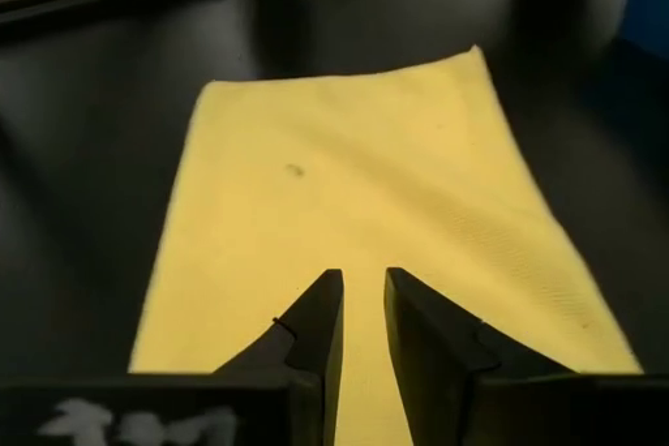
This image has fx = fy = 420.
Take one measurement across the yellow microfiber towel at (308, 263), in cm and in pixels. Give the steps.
Actual span ≈ 20.7 cm
Edges: (150, 284), (563, 230)
Apparent span = √((563 − 150)² + (284 − 230)²) = 417 px
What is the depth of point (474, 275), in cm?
19.7
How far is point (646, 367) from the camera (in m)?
0.17
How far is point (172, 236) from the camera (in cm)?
22.9
